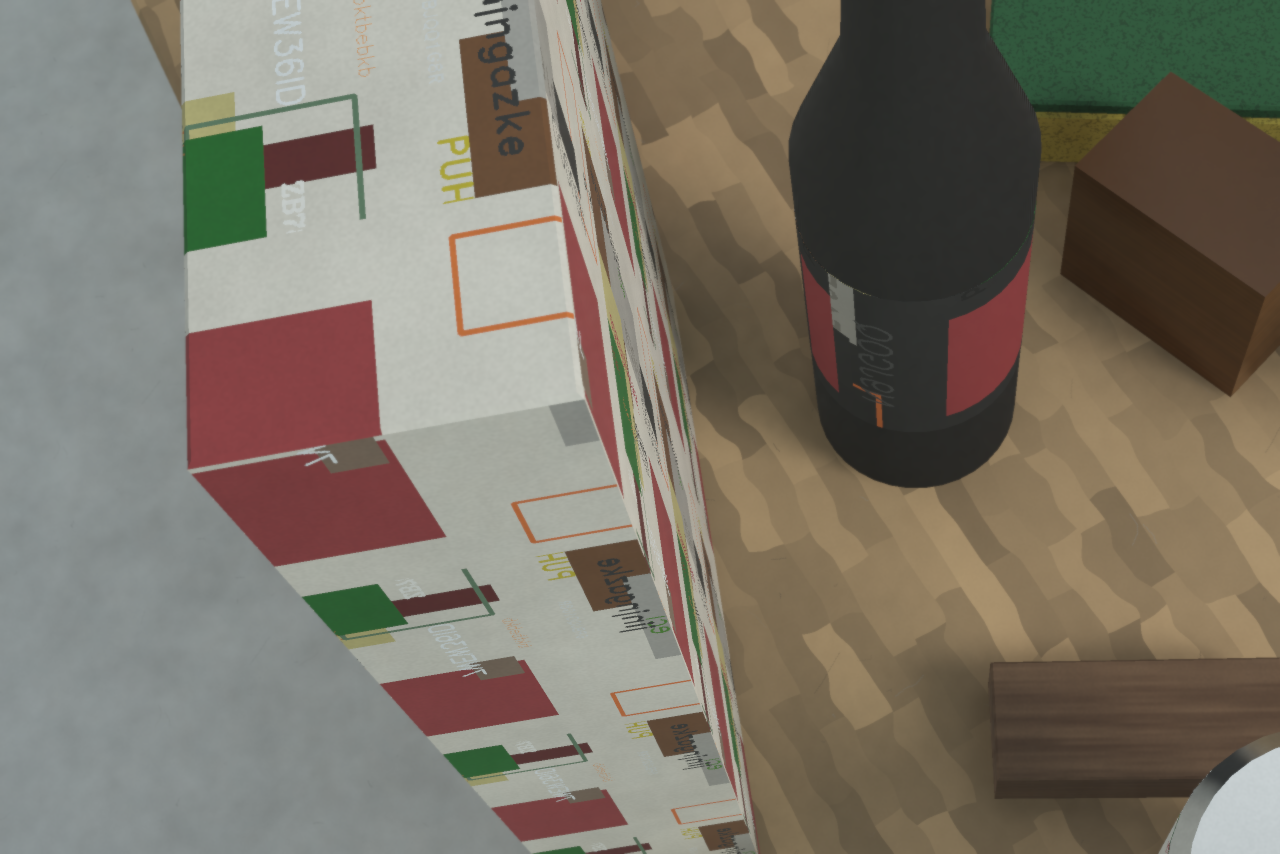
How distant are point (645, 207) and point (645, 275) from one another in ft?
0.21

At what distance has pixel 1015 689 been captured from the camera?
1.613 feet

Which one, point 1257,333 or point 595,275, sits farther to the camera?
point 1257,333

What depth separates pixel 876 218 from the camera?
416mm

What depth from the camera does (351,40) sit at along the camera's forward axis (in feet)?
0.87

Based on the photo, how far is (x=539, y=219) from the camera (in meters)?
0.25

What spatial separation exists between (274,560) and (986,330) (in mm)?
246

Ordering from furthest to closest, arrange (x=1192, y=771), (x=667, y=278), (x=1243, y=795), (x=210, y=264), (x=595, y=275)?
(x=667, y=278) > (x=1192, y=771) > (x=1243, y=795) > (x=595, y=275) > (x=210, y=264)

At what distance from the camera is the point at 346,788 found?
1180mm

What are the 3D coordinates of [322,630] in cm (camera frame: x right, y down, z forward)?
(-21.6, 13.8, 123.0)

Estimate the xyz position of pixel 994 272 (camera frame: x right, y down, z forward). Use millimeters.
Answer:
(86, -38, 440)

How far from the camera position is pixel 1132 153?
51.2 cm

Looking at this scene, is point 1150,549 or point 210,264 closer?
point 210,264

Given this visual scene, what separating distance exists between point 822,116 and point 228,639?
2.990ft

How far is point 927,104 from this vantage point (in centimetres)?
39.1

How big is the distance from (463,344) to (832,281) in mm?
222

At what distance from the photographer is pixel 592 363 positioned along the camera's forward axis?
25.6 cm

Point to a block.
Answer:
[1183,231]
